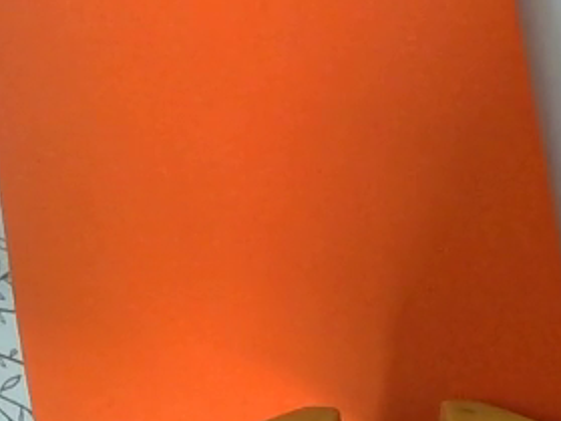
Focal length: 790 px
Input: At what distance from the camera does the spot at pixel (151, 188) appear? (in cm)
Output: Estimated at 12 cm.
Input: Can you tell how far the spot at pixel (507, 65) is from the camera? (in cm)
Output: Maybe 8 cm.
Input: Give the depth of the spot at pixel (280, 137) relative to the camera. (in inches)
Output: The depth is 4 in.
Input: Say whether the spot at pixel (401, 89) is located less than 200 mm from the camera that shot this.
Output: Yes.
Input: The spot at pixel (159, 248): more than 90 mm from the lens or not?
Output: Yes.
